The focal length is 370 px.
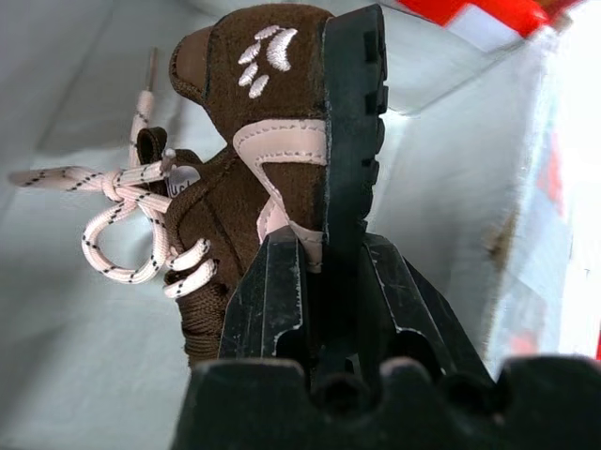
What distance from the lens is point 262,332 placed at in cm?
6.1

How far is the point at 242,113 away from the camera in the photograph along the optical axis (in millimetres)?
88

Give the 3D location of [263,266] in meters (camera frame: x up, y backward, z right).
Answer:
(-0.009, -0.074, -0.007)

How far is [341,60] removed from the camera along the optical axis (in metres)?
0.074

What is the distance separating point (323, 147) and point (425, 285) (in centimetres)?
3.5

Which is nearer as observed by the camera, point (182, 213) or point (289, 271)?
point (289, 271)

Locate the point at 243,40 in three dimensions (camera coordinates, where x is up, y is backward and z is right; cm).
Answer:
(4.5, -9.0, -1.3)

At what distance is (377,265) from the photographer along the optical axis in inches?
2.93

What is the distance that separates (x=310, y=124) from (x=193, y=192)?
0.180 ft

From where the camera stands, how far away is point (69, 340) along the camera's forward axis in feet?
0.523

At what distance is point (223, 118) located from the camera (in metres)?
0.094

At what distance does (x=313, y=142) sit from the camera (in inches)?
3.09

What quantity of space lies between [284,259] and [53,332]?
0.137 metres

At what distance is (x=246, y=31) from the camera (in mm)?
90

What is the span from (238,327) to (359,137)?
0.145 ft

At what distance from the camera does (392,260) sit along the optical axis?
77 millimetres

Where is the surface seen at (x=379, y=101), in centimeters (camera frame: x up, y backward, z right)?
(2.5, -7.6, 1.7)

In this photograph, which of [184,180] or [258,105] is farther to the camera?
[184,180]

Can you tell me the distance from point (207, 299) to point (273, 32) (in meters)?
0.078

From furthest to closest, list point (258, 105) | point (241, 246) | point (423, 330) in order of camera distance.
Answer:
point (241, 246) → point (258, 105) → point (423, 330)

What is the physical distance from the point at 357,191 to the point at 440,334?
0.031 m

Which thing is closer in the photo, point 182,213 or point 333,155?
point 333,155

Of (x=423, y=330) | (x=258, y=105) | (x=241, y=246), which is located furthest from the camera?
(x=241, y=246)
